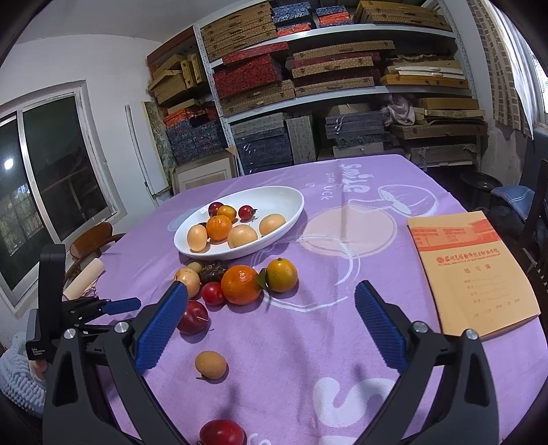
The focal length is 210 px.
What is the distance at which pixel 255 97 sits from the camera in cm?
122.6

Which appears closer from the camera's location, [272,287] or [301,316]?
[301,316]

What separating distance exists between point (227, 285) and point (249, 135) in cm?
139.8

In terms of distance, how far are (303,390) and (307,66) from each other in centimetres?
145.9

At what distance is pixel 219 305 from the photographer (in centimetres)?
24.3

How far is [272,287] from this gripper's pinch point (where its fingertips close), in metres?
0.102

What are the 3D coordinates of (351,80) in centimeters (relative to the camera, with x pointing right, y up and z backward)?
(50.7, 90.4, -101.3)

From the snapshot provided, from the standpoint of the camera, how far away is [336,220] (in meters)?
0.348

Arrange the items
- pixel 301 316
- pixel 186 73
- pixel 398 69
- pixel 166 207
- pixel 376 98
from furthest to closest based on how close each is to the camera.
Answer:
pixel 186 73 > pixel 376 98 > pixel 398 69 > pixel 166 207 > pixel 301 316

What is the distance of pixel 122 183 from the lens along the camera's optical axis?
1.273m

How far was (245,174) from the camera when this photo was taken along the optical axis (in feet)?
5.186

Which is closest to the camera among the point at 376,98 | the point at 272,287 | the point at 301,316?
the point at 301,316

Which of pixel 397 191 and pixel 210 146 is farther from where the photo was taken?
pixel 210 146

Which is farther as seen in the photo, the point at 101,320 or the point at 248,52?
the point at 248,52

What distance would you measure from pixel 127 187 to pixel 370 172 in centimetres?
157.8

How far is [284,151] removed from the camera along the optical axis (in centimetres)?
141.9

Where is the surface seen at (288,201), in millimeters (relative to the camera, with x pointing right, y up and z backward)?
(36, 48, -418)

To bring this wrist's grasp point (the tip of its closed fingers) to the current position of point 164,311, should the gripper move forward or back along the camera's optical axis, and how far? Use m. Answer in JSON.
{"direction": "back", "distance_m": 0.048}

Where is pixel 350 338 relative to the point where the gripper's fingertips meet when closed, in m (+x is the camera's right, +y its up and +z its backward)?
(0.071, -0.066, -0.032)

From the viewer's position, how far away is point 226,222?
0.360 m

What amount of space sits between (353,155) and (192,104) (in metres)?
1.378

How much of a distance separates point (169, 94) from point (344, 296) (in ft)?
6.323

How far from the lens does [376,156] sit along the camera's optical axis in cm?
64.1

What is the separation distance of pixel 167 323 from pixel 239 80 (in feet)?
4.691

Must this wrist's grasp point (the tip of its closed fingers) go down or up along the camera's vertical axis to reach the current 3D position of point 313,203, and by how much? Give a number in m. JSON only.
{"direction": "up", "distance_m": 0.082}

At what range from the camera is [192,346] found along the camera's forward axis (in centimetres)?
19.1

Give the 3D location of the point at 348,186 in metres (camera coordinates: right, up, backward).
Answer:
(0.183, 0.091, -0.463)
